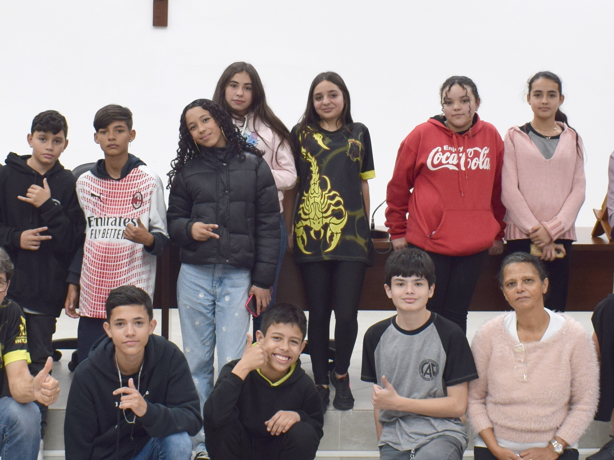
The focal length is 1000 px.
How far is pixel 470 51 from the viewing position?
6.64 meters

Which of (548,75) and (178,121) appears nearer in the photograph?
(548,75)

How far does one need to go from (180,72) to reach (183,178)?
307cm

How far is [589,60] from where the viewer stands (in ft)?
22.1

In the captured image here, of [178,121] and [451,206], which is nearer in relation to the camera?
[451,206]

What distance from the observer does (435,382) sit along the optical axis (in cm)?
306

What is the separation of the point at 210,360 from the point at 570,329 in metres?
1.29

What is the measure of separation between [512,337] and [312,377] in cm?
76

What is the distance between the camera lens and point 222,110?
3.58 m

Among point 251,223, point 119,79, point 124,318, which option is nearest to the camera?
point 124,318

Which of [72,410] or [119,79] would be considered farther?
[119,79]

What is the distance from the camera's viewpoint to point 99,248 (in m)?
3.52

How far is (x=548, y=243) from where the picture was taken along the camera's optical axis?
12.2ft

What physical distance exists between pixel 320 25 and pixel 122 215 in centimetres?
334

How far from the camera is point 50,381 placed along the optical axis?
2759mm

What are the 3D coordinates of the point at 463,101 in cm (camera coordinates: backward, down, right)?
(-366, -46, 56)

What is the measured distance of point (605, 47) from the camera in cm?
674

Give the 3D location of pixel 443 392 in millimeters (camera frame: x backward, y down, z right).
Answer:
(-3067, 496, 415)

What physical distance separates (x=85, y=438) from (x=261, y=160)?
4.20 feet

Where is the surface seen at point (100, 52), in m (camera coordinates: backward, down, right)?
(-6.45, -1.14, -1.33)

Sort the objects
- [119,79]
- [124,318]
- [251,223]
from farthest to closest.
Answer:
[119,79], [251,223], [124,318]

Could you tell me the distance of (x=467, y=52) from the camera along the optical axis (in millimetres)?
6636

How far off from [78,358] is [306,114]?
4.26 feet
